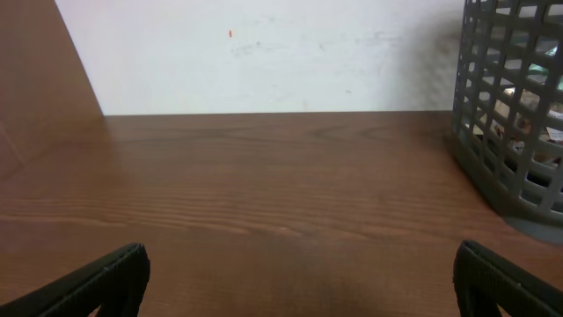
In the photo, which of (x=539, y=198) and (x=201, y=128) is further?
(x=201, y=128)

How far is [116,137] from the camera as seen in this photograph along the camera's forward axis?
58.3 cm

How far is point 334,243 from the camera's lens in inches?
12.20

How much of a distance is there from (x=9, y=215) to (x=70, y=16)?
1.402 ft

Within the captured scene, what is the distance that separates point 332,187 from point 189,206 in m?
0.194

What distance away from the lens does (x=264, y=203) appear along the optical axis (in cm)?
37.5

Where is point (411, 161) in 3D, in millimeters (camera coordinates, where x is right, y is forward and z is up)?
(193, 432, -4)

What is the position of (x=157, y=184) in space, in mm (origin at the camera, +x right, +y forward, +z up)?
(-192, 429, -38)

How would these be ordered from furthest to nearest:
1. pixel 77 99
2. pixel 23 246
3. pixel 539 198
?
pixel 77 99 → pixel 23 246 → pixel 539 198

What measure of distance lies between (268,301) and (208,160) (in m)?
0.278

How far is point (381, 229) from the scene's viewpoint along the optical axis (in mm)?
321

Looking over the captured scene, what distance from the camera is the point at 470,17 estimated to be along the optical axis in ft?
1.124

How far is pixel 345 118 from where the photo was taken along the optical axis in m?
0.579

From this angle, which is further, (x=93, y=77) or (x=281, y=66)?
(x=93, y=77)

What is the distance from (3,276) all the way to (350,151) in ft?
1.521

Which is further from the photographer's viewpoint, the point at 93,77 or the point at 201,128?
the point at 93,77

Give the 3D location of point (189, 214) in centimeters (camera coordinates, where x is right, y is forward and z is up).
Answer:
(-12.2, 36.7, -7.1)

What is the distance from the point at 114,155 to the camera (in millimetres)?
520

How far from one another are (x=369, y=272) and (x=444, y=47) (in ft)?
1.481

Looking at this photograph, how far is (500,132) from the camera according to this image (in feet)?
0.990

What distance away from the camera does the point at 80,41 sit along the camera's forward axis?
61.4 centimetres

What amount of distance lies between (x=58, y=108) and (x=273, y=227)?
0.550 meters

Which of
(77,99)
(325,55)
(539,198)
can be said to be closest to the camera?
(539,198)
